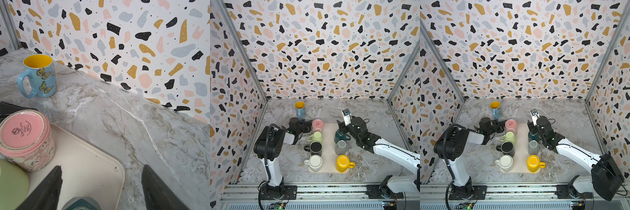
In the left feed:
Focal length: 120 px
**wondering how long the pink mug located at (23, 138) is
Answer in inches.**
I'd put the pink mug located at (23, 138) at 5.2 in.

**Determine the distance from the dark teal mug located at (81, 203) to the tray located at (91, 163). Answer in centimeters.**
Best guess: 13.9 cm.

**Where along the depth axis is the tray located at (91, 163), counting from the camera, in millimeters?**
It's 301 mm away.

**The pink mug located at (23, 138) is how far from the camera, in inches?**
The camera is 8.1 in from the pink mug located at (23, 138).

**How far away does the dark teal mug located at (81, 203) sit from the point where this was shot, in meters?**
Roughly 0.163 m.

